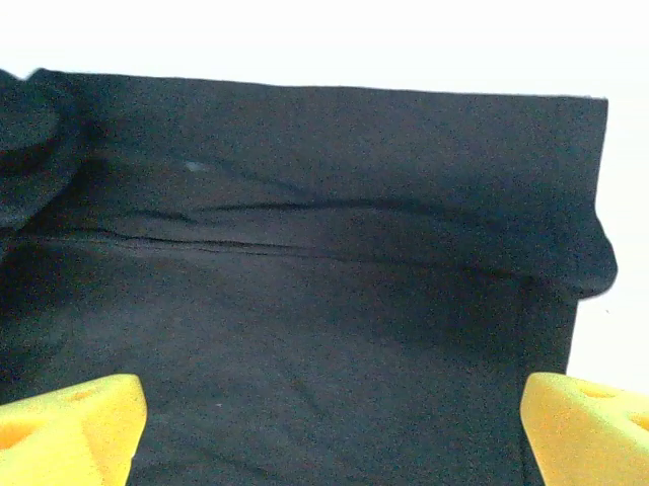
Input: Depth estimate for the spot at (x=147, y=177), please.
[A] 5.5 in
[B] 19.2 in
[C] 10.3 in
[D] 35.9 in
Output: [C] 10.3 in
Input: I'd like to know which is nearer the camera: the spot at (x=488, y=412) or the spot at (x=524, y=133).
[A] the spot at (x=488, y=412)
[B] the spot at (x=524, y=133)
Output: [A] the spot at (x=488, y=412)
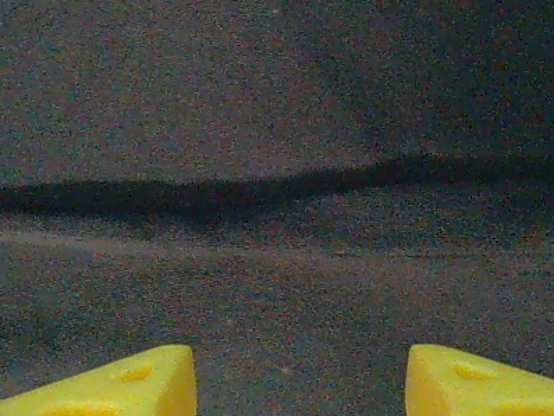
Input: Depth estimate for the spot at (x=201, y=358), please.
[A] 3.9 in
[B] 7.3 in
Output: [B] 7.3 in
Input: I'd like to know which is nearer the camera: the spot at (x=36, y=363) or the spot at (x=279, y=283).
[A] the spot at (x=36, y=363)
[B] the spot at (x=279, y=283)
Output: [B] the spot at (x=279, y=283)
